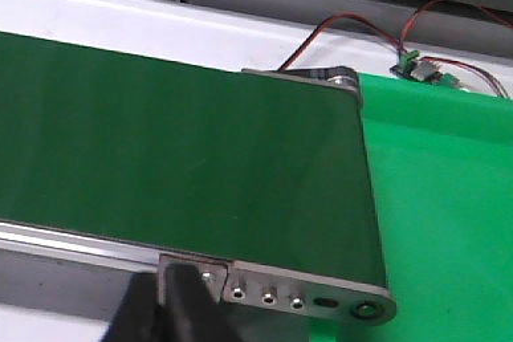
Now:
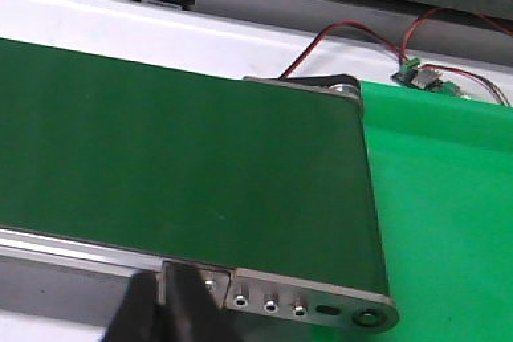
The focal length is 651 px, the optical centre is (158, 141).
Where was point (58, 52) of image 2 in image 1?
[56, 44]
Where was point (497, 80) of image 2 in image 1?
[496, 72]
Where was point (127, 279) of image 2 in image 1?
[126, 273]
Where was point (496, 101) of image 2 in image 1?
[495, 93]
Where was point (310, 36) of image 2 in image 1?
[309, 28]
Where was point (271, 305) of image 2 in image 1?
[268, 298]
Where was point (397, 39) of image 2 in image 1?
[396, 31]
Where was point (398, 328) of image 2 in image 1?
[396, 320]
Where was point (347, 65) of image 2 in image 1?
[346, 57]
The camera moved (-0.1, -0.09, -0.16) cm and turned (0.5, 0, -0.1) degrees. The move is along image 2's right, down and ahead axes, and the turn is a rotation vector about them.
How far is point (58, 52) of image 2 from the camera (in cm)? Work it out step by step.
Match in image 1: (56, 44)
Lens distortion: small
Without the rotation = (56, 44) rotated by (-0.5, 0, 0.1) degrees = (56, 50)
Parallax in x = 56 − 58 = -2 px, too small to triangulate
Depth by eye ≈ 40.6 cm
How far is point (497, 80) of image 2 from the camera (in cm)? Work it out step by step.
Match in image 1: (496, 72)
Lens distortion: small
Without the rotation = (496, 72) rotated by (-0.5, 0, 0.1) degrees = (496, 78)
Parallax in y = 78 − 80 = -2 px, too small to triangulate
Depth by eye ≈ 56.7 cm
